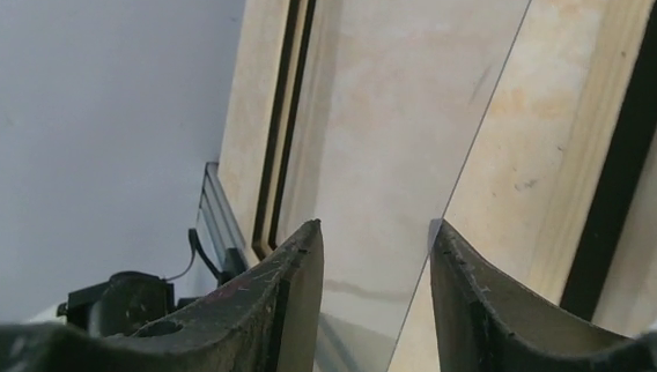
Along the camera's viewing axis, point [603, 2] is 0.160m out.
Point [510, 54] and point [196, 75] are 0.556m apart.
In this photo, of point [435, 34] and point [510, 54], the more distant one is point [435, 34].
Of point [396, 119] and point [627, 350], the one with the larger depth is point [396, 119].
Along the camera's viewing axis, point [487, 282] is 0.094m out.
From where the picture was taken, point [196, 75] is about 0.688m away.
